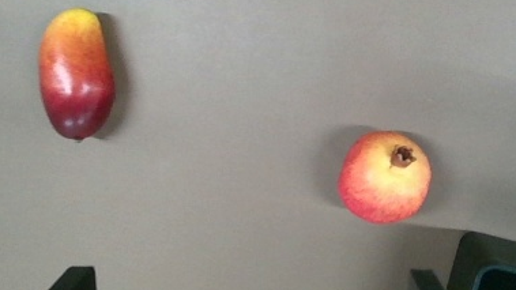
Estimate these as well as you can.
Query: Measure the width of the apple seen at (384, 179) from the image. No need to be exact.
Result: 7 centimetres
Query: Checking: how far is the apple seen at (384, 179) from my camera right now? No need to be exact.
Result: 42 centimetres
